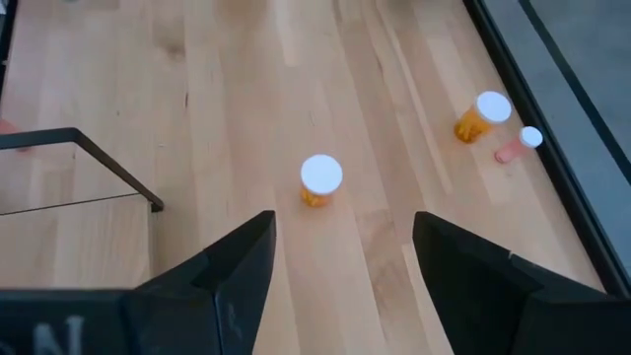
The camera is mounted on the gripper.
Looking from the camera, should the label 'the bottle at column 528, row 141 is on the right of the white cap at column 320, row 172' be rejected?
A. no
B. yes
A
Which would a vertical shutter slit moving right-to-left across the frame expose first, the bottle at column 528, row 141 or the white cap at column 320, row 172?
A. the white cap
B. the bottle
B
